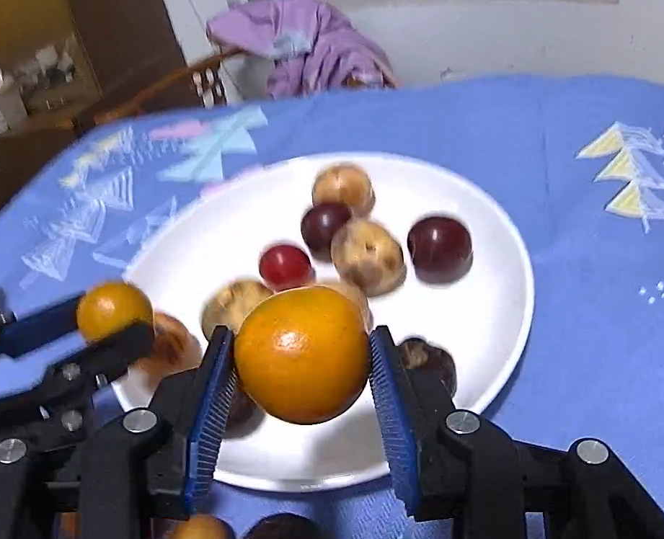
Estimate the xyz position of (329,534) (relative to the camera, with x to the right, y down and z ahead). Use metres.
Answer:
(0.001, 0.125, 0.183)

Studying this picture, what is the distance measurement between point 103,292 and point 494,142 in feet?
1.12

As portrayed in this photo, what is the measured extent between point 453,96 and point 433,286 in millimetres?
267

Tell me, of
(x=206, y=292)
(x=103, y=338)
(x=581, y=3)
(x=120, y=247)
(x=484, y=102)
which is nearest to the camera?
(x=103, y=338)

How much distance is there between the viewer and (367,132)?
418mm

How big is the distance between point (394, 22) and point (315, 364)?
1255mm

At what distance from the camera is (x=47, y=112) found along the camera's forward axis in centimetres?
102.0

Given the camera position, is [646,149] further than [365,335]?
Yes

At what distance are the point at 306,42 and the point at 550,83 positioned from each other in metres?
0.65

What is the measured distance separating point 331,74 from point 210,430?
0.93 metres

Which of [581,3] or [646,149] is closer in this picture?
[646,149]

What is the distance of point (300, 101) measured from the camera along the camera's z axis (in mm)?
492

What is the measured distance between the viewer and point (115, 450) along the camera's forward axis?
2.61 inches

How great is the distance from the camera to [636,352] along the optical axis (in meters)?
0.21

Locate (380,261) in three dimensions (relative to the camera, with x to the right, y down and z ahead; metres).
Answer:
(0.028, -0.004, 0.257)

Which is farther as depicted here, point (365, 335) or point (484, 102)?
point (484, 102)

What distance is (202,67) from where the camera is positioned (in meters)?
1.03

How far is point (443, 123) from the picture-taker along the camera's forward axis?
408 mm

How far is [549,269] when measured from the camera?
267 millimetres

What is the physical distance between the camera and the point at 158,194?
419 millimetres

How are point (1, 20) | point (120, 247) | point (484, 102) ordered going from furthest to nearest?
point (1, 20), point (484, 102), point (120, 247)

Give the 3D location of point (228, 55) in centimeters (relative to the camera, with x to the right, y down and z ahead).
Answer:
(-26.3, -54.9, 102.9)

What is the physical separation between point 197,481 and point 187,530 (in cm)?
13.6
